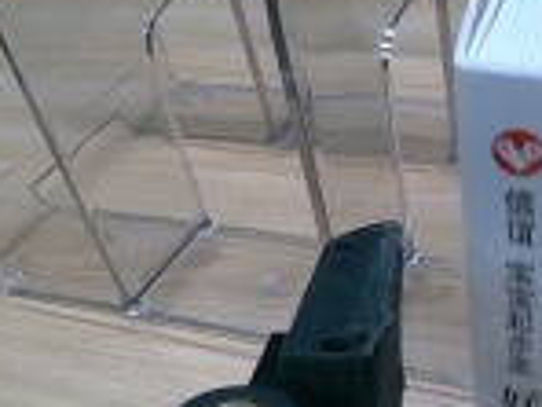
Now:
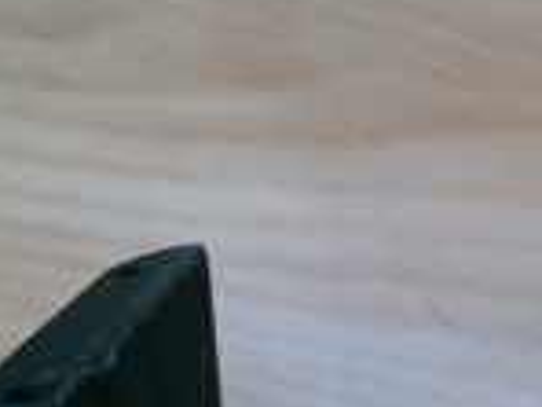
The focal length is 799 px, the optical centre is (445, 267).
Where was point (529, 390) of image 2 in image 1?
out of view
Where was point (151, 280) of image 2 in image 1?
on the gripper
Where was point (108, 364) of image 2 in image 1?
on the gripper
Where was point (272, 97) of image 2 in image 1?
out of view
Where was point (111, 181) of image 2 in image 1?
out of view
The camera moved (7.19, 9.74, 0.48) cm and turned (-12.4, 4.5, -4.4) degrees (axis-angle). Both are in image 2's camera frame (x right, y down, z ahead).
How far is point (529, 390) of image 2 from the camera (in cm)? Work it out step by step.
Match in image 1: out of view, so can't triangulate
Estimated depth ≈ 12.7 cm
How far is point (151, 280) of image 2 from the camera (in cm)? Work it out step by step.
Match in image 1: it moves with the camera, so can't triangulate
Estimated depth ≈ 8.5 cm
